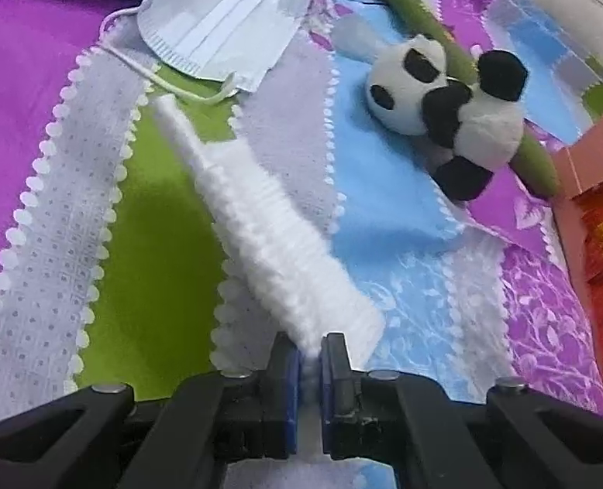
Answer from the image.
estimated 3D distance, the spot at pixel (x=473, y=260) to the spot at pixel (x=224, y=22): 21 centimetres
greater camera distance (the spot at pixel (x=224, y=22), the spot at pixel (x=549, y=412)): The spot at pixel (x=224, y=22)
the spot at pixel (x=473, y=260) distance from lens: 32 centimetres
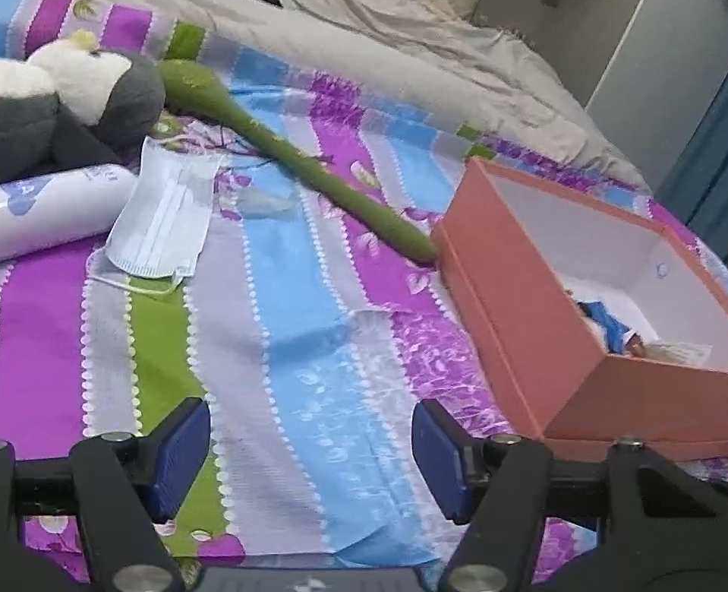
estimated 3D distance, the spot at pixel (x=254, y=558) to the spot at pixel (x=718, y=470): 51 centimetres
greater camera distance (the spot at pixel (x=452, y=214), the spot at pixel (x=254, y=558)): The spot at pixel (x=452, y=214)
the spot at pixel (x=718, y=470) distance from lens: 52 centimetres
